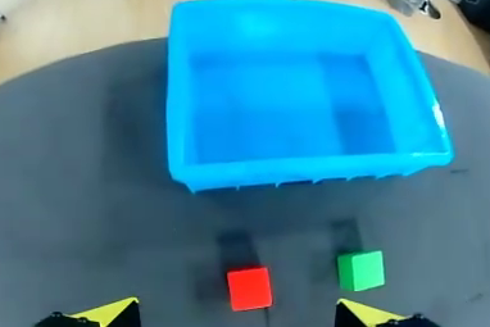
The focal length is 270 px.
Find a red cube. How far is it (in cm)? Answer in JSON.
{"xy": [248, 285], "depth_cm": 19.2}
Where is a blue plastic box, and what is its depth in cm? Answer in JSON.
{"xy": [291, 90], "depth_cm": 24.7}
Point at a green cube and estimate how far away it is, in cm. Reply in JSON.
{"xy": [359, 268], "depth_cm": 19.5}
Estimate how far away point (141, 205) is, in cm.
22.9
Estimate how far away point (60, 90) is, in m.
0.25
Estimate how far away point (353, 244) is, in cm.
22.7
